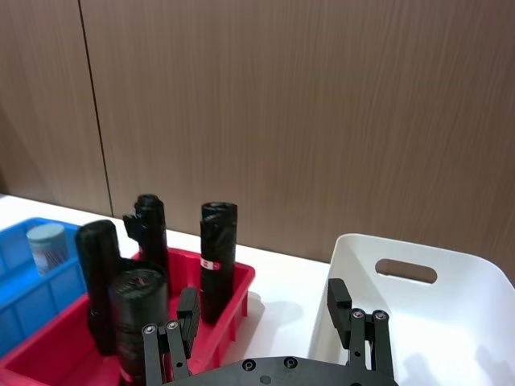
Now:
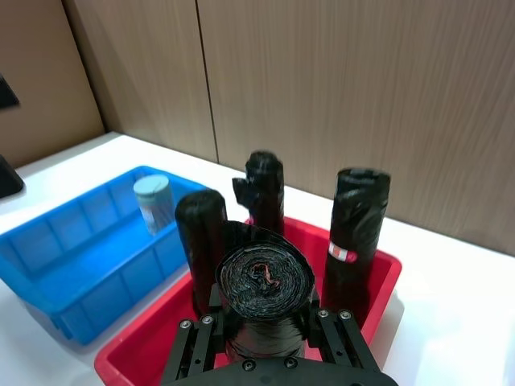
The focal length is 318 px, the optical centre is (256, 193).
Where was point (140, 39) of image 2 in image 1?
[36, 105]
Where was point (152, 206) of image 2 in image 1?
[46, 250]
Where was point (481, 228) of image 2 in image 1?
[318, 247]
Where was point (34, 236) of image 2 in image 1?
out of view
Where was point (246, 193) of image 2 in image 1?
[135, 226]
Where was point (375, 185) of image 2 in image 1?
[226, 211]
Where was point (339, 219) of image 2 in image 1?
[204, 236]
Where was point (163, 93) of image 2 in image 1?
[58, 154]
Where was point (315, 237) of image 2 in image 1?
[193, 259]
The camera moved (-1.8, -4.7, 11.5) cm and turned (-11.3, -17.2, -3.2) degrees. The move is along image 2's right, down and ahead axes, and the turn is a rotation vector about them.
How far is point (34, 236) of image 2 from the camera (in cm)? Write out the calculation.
Match in image 1: out of view, so can't triangulate
Depth ≈ 40.4 cm
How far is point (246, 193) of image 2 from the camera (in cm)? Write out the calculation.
Match in image 1: (135, 226)
Lens distortion: small
Without the rotation = (135, 226) rotated by (11.3, 17.2, 3.2) degrees = (236, 159)
Disparity in y = 159 − 193 = -34 px
Pixels from centre = 159 − 193 = -34 px
Depth = (focal length × move down − pixels from centre × move ahead) ÷ disparity = (318 × (-4.7) − (-34) × 11.5) ÷ (-34) = (-1494.6 − (-391)) ÷ (-34) = -1103.6 ÷ (-34) = 32.5 cm
